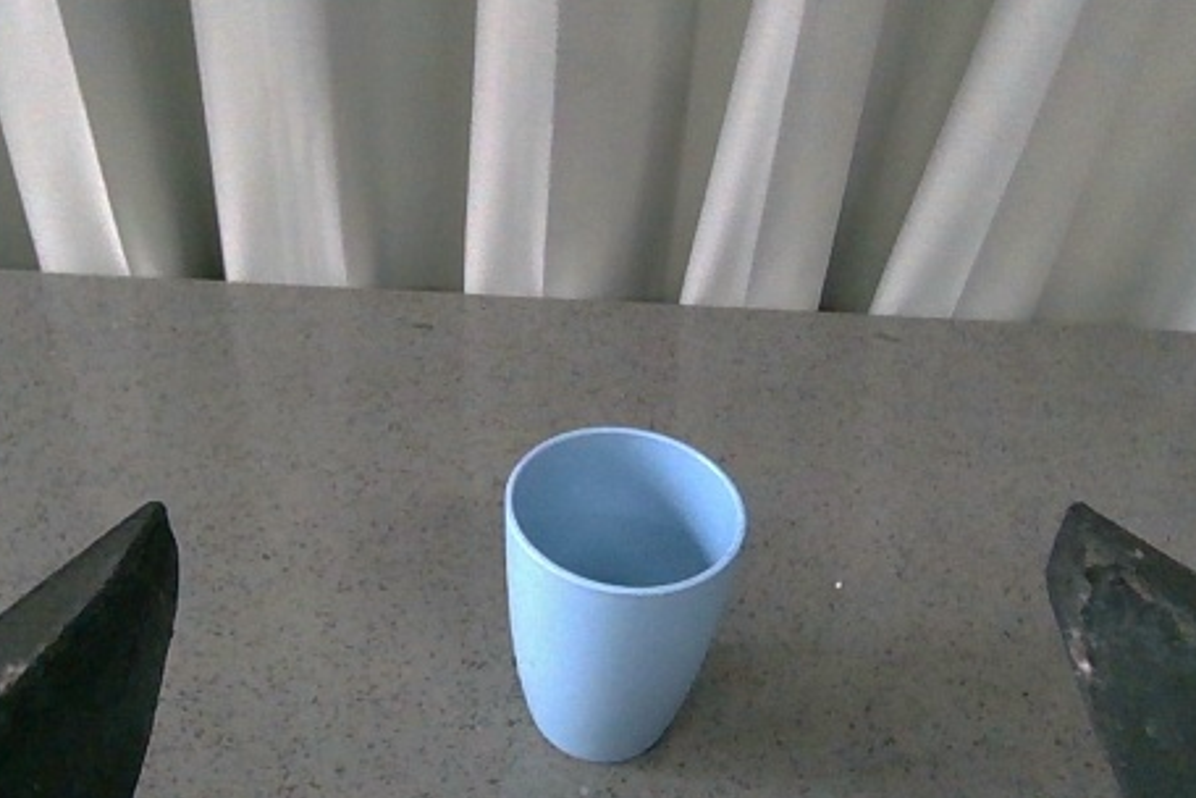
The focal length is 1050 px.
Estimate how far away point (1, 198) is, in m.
0.681
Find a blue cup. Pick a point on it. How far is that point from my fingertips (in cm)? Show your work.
Where the fingertips would meet: at (597, 543), depth ≈ 10.2 cm
Blue cup: at (625, 523), depth ≈ 39.7 cm
Forward = object depth - fingertip depth = 39.7 - 10.2 = 29.5 cm
Right of the fingertips ≈ 3.7 cm
Down from the fingertips ≈ 5.5 cm
Total distance = √(forward² + right² + down²) = √(29.5² + 3.7² + 5.5²) = 30.2 cm
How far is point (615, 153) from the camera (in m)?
0.618
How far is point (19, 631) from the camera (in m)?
0.079
